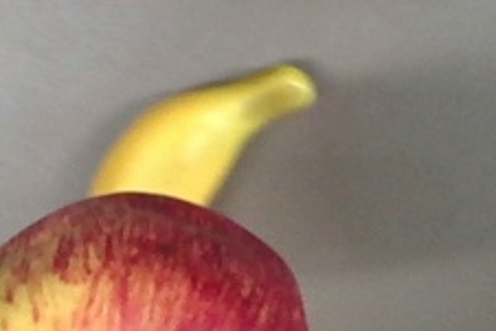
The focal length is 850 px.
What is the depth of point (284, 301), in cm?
14.1
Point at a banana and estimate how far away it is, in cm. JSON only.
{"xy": [181, 147], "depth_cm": 28.8}
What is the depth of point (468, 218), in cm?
32.0
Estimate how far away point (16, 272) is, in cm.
13.8
